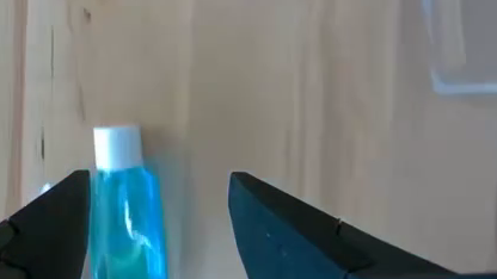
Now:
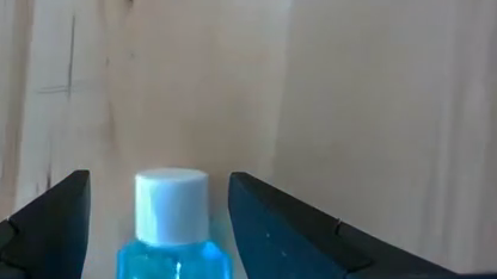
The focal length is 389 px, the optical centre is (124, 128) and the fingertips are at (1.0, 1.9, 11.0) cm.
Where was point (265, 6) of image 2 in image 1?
[176, 16]
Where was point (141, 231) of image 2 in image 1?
[99, 162]
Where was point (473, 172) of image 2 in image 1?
[316, 117]
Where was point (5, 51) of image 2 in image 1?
[9, 56]
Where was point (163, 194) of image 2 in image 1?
[110, 138]
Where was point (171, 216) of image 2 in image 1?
[116, 151]
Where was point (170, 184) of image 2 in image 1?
[115, 131]
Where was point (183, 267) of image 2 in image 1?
[125, 182]
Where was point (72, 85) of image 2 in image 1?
[54, 76]
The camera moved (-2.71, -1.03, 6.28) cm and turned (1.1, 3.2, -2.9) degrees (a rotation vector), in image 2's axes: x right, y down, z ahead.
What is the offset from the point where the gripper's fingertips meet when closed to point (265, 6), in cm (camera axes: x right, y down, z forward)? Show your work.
Same point in image 1: (176, 16)
Lens distortion: small
Corrected for the turn = (176, 16) rotated by (-1.1, -3.2, 2.9) degrees = (159, 27)
Disparity in x = 159 - 265 = -106 px
Pixels from centre = 159 - 124 = 35 px
Depth = (focal length · move right - pixels from centre · move ahead) / disparity = (389 · (-2.71) - 35 · 6.28) / (-106) = (-1054.19 - 219.8) / (-106) = -1273.99 / (-106) = 12.0 cm
Right of the camera = (x - centre x) · depth / focal length = (265 - 124) · 12.0 / 389 = 4.3 cm
Down from the camera = (y - centre y) · depth / focal length = (6 - 128) · 12.0 / 389 = -3.8 cm
Offset = (right, down, depth) - fingertips = (4.3, -3.8, 12.0) - (1.0, 1.9, 11.0) = (3.3, -5.7, 1.0) cm
Between the fingers? no
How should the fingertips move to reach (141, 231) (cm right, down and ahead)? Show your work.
Same point in image 1: (99, 162)
Lens distortion: small
Corrected for the turn = (99, 162) rotated by (-1.1, -3.2, 2.9) degrees = (75, 168)
Disparity in x = 75 - 141 = -66 px
Pixels from centre = 75 - 124 = -49 px
Depth = (focal length · move right - pixels from centre · move ahead) / disparity = (389 · (-2.71) - (-49) · 6.28) / (-66) = (-1054.19 - (-307.72)) / (-66) = -746.47 / (-66) = 11.3 cm
Right of the camera = (x - centre x) · depth / focal length = (141 - 124) · 11.3 / 389 = 0.5 cm
Down from the camera = (y - centre y) · depth / focal length = (231 - 128) · 11.3 / 389 = 3.0 cm
Offset = (right, down, depth) - fingertips = (0.5, 3.0, 11.3) - (1.0, 1.9, 11.0) = (-0.5, 1.1, 0.3) cm
Between the fingers? maybe
